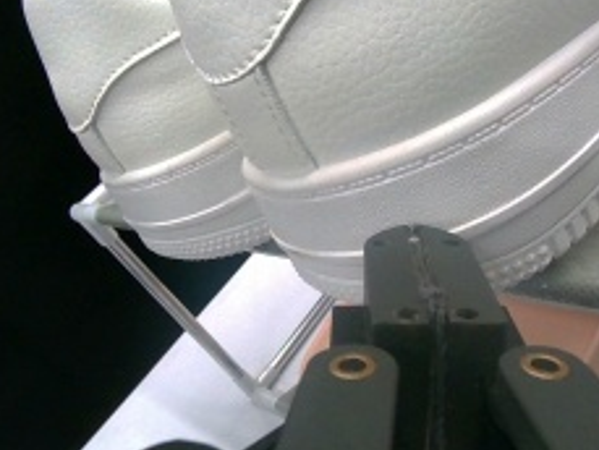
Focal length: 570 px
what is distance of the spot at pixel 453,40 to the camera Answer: about 92 mm
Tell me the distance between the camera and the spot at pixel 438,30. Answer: about 91 mm
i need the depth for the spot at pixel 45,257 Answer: about 1173 mm
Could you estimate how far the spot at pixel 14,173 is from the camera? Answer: about 1120 mm
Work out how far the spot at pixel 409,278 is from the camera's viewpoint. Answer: about 88 mm
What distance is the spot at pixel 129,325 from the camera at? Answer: about 1294 mm
